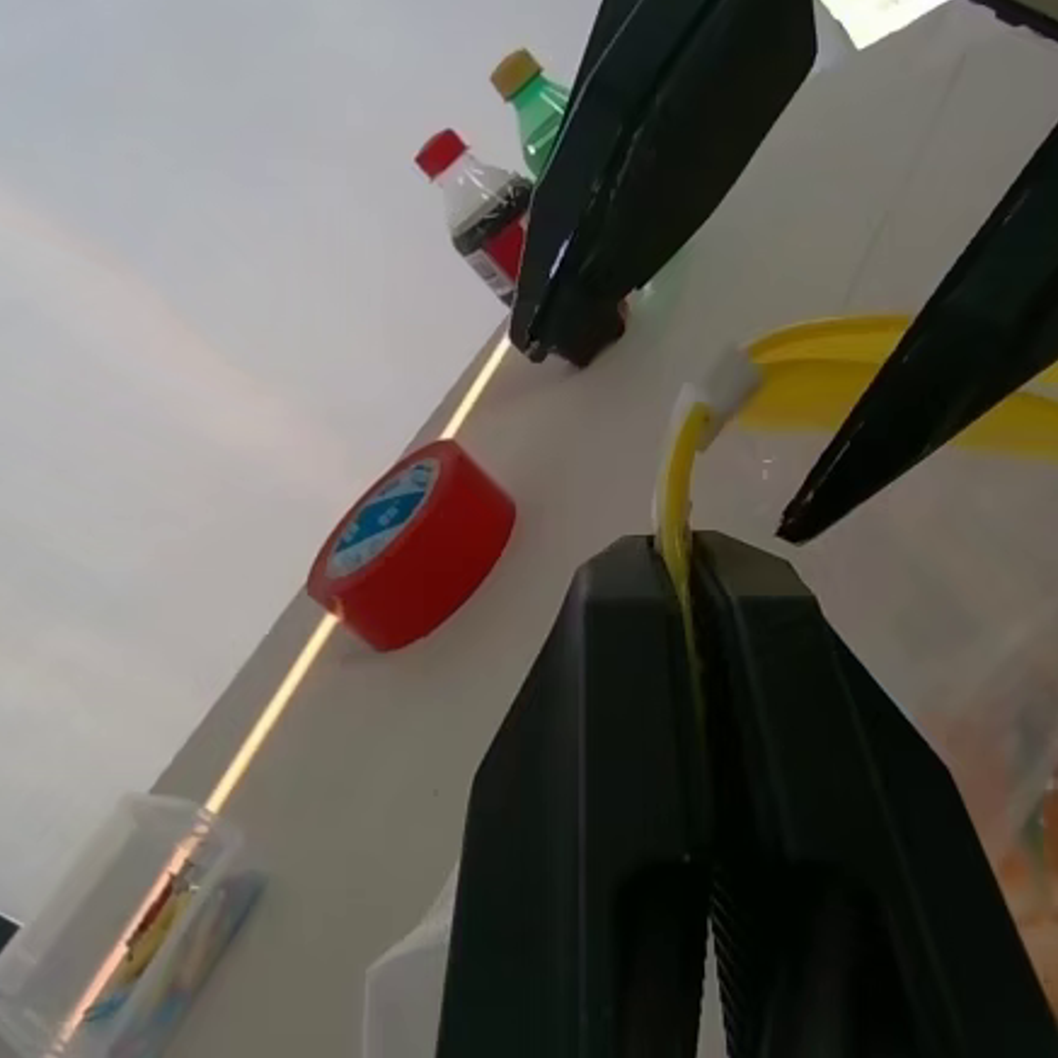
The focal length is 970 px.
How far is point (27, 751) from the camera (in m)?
0.759
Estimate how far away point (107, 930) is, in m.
0.459
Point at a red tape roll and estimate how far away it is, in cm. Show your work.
Pixel: (424, 538)
Opposite edges: (342, 619), (486, 475)
Size in the image = √((486 − 342)² + (619 − 475)²) = 204 px
Real size ≈ 10.9 cm
Distance = focal length × real size / size in the image = 970 × 10.9 / 204 = 51.8 cm
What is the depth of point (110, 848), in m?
0.495
